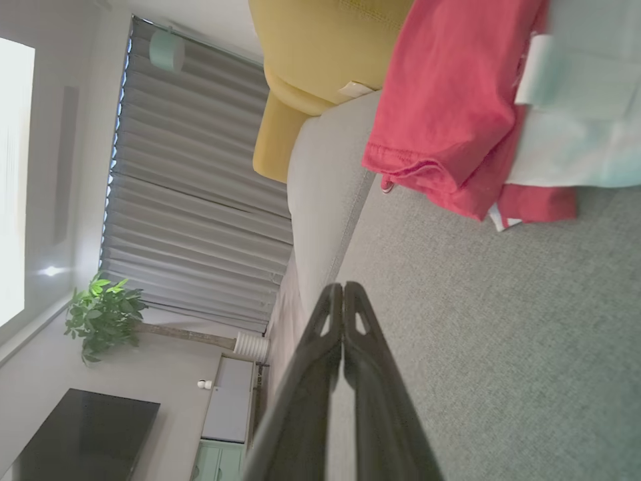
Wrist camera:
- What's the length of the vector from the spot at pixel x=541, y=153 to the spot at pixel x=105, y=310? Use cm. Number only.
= 387
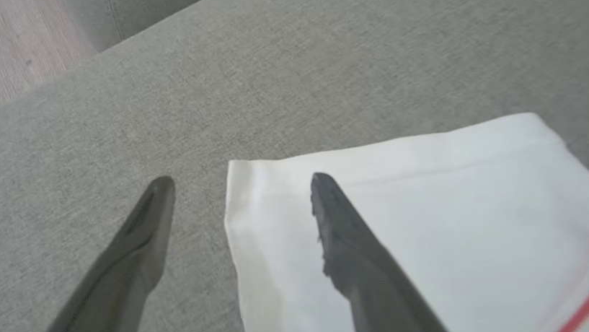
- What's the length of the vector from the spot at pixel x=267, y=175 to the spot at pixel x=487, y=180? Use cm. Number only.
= 9
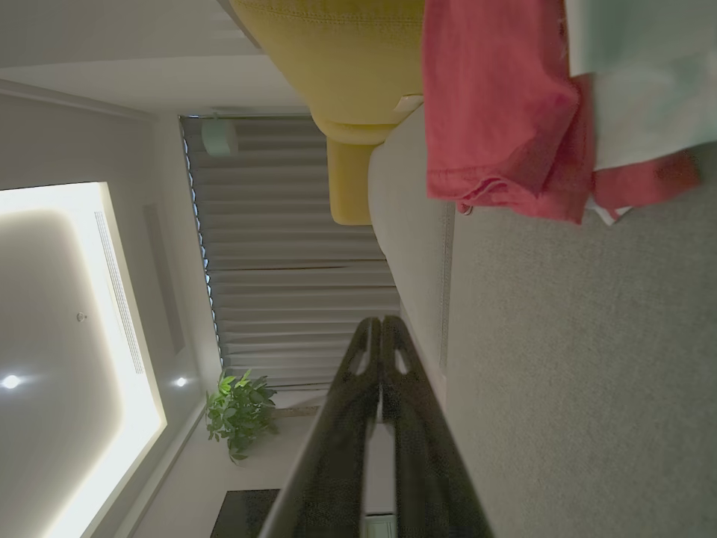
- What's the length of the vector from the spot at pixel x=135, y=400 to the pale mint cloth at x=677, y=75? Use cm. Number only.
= 369
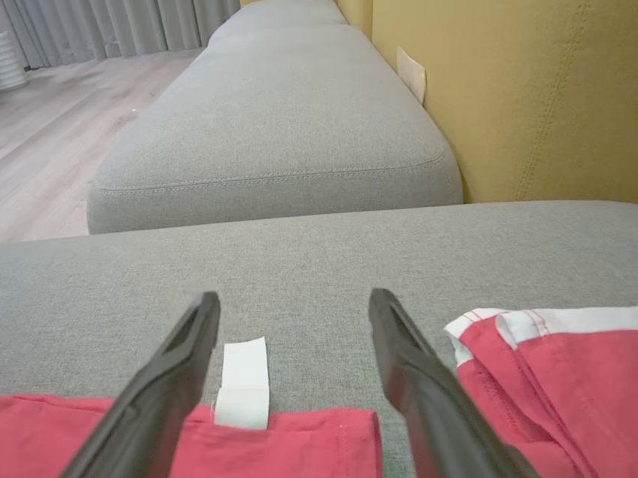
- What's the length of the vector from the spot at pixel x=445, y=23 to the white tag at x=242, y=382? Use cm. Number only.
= 67
